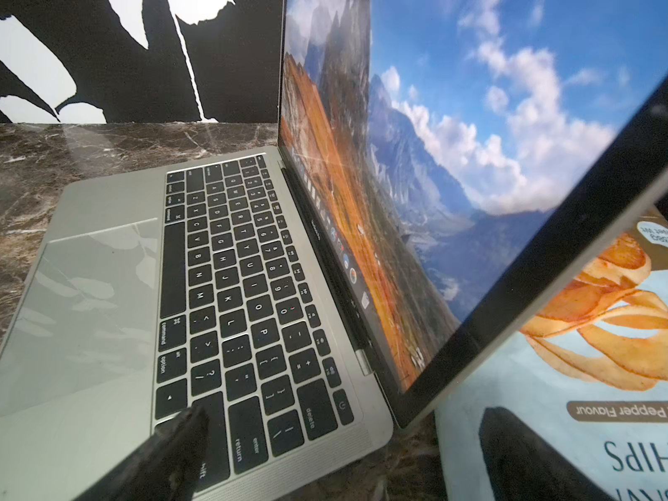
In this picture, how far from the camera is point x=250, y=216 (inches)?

It's roughly 10in from the lens.

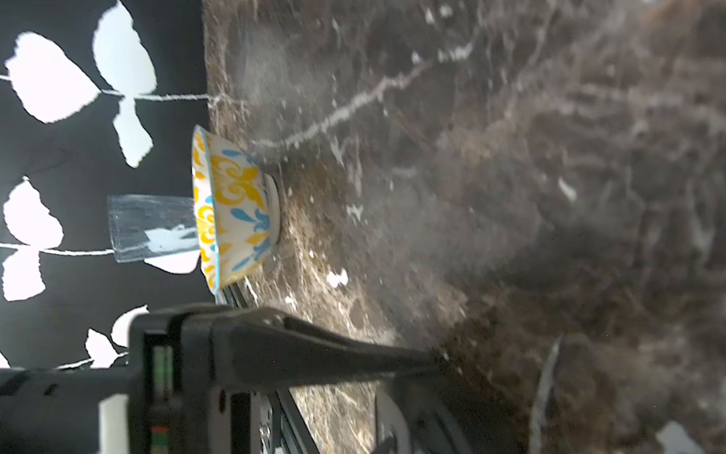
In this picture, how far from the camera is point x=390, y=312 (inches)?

It's roughly 8in from the lens.

